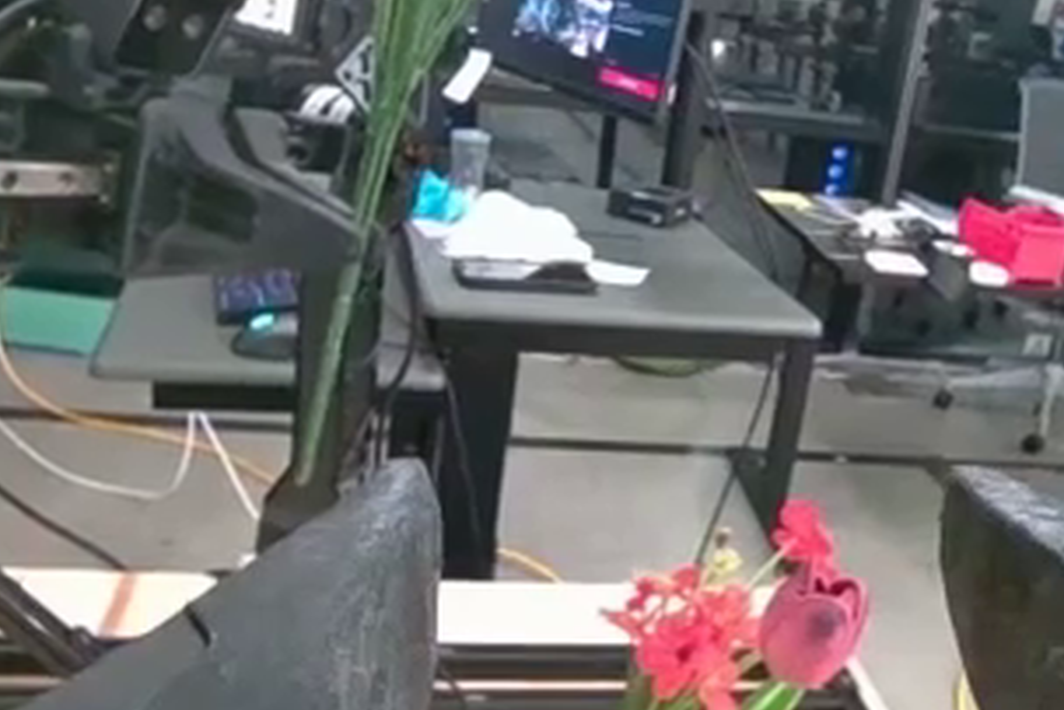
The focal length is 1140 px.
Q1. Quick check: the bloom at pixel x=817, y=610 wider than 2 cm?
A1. yes

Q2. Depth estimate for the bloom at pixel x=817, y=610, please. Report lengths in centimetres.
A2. 41.8

